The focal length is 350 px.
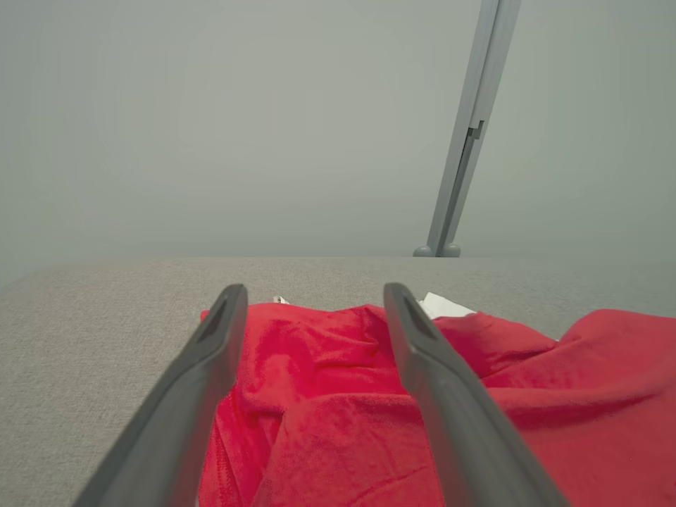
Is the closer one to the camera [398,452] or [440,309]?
[398,452]

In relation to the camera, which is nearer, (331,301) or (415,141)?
(331,301)

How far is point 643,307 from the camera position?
37.8cm

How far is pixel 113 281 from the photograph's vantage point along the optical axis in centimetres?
36.4

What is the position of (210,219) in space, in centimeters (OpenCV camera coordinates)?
(-25.4, -6.8, 68.2)

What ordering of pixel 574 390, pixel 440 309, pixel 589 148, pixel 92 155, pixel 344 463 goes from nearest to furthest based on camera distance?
1. pixel 344 463
2. pixel 574 390
3. pixel 440 309
4. pixel 92 155
5. pixel 589 148

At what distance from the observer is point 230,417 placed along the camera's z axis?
0.662 feet

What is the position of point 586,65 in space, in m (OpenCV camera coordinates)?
(0.454, -0.345, 0.644)

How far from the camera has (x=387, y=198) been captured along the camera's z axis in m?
0.715

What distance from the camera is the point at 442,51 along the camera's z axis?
603 millimetres

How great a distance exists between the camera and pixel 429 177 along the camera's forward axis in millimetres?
706

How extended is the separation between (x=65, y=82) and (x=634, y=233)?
3.994 feet

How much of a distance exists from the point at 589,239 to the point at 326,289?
0.772 meters

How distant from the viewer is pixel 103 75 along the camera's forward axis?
0.544 meters

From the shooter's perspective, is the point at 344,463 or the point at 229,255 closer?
the point at 344,463

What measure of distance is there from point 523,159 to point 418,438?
70.0cm

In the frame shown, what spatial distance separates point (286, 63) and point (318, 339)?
0.505 metres

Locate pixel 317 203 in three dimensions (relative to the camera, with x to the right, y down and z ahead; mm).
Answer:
(-41, -101, 698)

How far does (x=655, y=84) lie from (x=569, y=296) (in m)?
0.589

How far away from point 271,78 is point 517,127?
47.3 cm

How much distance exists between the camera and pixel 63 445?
19.3 centimetres

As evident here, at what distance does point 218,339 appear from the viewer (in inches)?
3.09

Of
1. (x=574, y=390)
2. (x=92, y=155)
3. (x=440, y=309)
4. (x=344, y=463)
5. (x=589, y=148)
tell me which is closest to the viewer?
(x=344, y=463)
